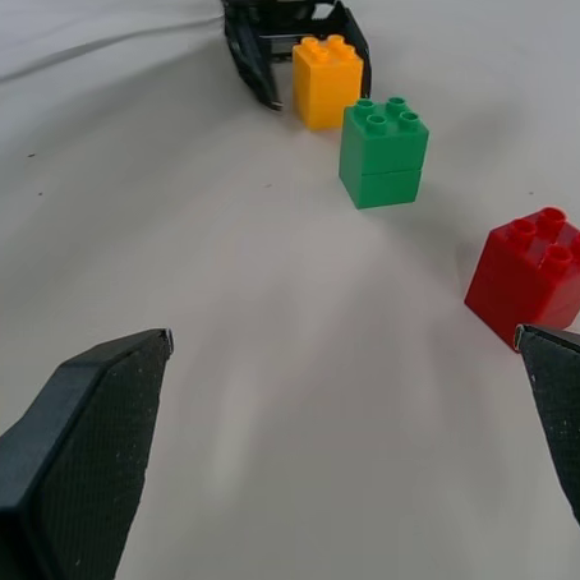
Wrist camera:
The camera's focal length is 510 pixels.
The orange-yellow cube at (328, 67) — how wide is it in reality? Roughly is fine. Answer: 37 mm
For this image, determine the depth of the orange-yellow cube at (328, 67). Roughly is fine. Answer: 261 mm
